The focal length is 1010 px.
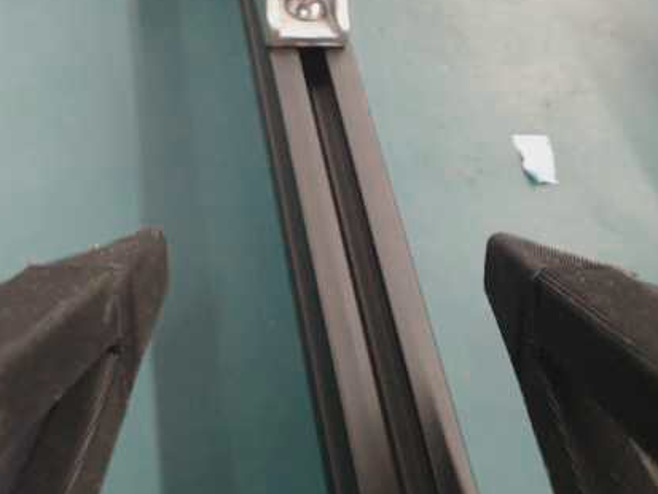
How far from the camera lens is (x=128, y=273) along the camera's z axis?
0.469 ft

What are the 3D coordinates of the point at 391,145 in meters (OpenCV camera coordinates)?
(0.016, -0.027, 0.267)

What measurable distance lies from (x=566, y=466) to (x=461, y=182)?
0.138m

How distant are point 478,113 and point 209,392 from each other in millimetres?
121

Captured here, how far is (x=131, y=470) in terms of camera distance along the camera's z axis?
192 millimetres

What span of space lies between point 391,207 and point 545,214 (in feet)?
0.257

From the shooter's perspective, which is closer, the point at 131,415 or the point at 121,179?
the point at 131,415

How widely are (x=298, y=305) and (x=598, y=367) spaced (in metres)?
0.083

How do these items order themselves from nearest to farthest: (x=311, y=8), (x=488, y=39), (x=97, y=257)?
(x=97, y=257) → (x=311, y=8) → (x=488, y=39)

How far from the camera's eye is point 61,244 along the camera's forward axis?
223mm

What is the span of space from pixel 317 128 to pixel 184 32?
3.23 inches

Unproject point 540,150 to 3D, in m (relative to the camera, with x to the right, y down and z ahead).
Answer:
(0.058, -0.026, 0.277)

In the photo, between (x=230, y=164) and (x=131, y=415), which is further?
(x=230, y=164)

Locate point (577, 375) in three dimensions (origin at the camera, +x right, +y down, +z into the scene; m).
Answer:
(0.030, 0.016, 0.124)

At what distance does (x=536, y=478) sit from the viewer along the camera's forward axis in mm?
212

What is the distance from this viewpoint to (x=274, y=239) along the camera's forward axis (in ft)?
0.773

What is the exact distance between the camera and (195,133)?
0.832 feet

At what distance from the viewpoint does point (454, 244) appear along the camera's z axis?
0.816 ft

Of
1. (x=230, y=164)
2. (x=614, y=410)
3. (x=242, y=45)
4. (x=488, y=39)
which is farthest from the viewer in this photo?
(x=488, y=39)

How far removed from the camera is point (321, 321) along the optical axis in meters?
0.178

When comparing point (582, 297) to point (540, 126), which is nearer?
point (582, 297)

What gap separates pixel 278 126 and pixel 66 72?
0.077m

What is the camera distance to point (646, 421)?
0.102 meters
